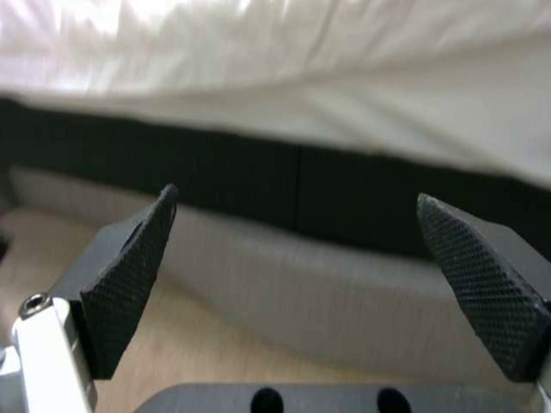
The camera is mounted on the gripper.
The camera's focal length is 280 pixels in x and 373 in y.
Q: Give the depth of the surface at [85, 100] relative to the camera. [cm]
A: Looks like 42.7 centimetres.
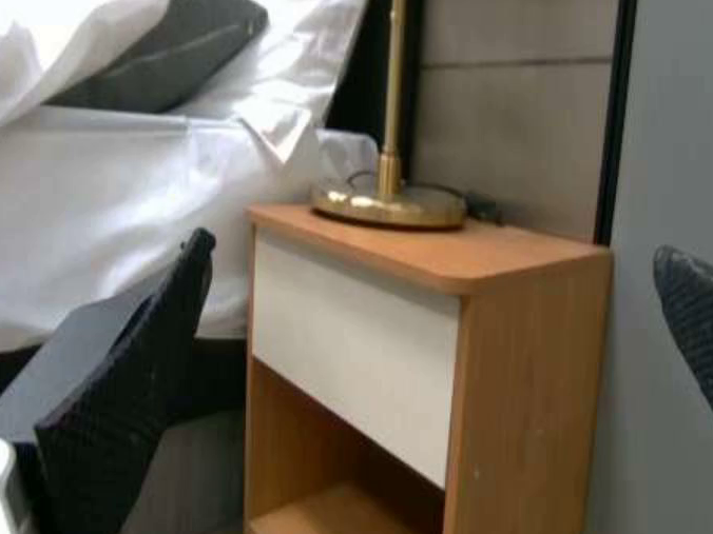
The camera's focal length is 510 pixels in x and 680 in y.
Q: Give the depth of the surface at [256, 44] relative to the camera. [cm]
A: Looks like 80.4 centimetres.
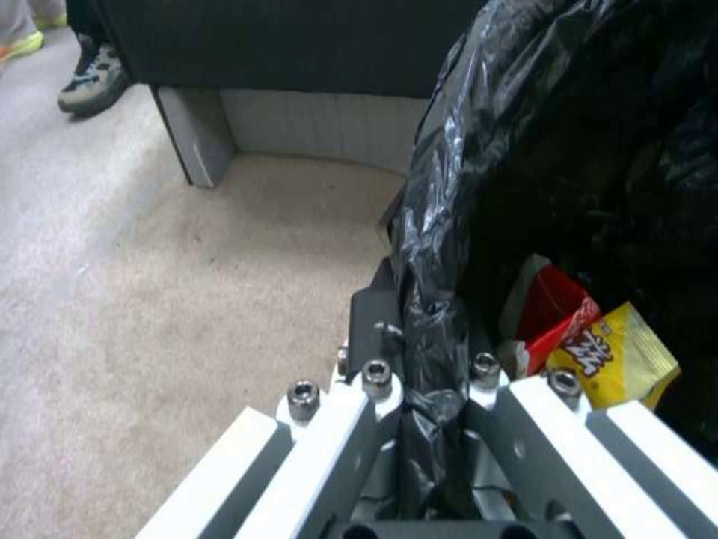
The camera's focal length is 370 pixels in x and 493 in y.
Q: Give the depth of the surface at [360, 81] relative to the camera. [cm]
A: Looks like 55.4 centimetres.
